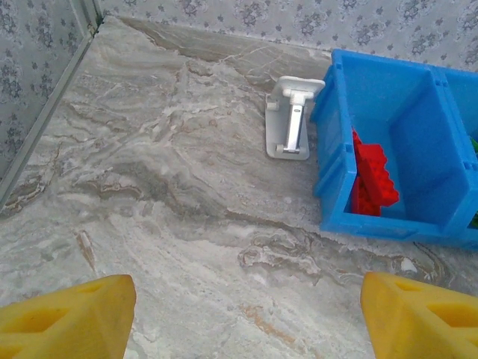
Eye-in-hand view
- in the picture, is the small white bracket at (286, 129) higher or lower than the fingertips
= higher
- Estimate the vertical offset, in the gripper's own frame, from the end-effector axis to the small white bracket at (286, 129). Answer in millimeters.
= 54 down
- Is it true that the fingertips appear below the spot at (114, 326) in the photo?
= no
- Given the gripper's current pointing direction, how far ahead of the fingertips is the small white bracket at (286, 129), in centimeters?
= 38.1
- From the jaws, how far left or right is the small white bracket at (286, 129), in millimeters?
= 63 to the right
